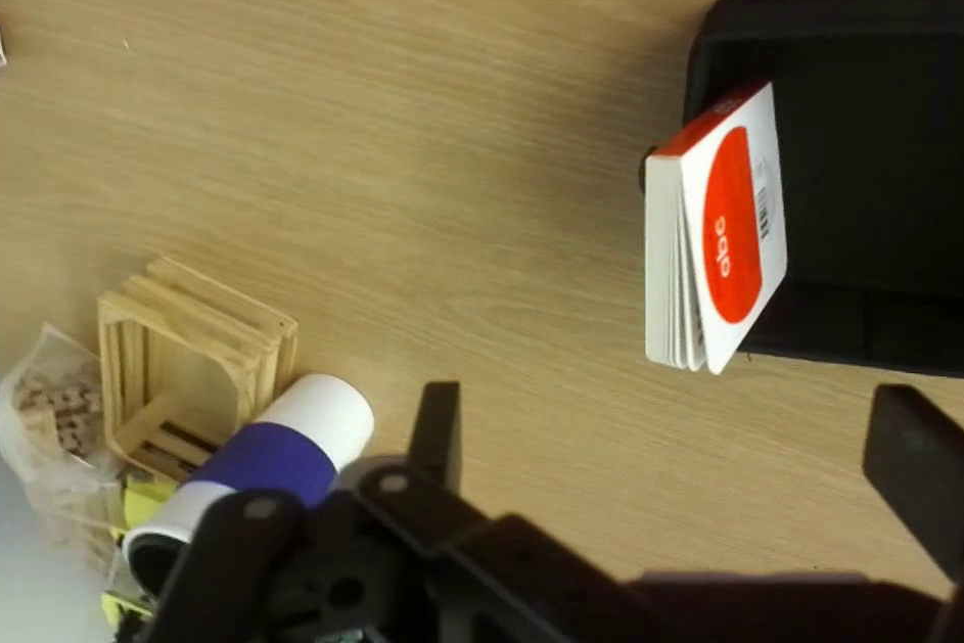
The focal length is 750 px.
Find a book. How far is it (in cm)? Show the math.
Location: (714, 186)
Edges: (714, 106), (716, 373)
Apparent span = sqrt((716 - 714)^2 + (373 - 106)^2) = 267 px
True span ≈ 10.7 cm
Depth = focal length * true span / apparent span = 750 * 10.7 / 267 = 30.1 cm
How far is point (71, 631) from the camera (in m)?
0.765
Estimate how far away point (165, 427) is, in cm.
59.7
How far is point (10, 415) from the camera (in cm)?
53.1
